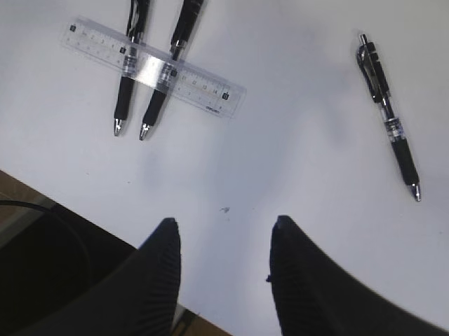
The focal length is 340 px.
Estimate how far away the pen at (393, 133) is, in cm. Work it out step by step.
Real span ≈ 14.7 cm
Edges: (360, 36), (416, 200)
Span in pixels = √((416 - 360)² + (200 - 36)²) = 173 px
Distance from the camera = focal length × real span / span in pixels = 340 × 14.7 / 173 = 28.9 cm
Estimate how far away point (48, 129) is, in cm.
32.6
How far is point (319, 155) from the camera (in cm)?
30.1
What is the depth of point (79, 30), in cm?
32.0
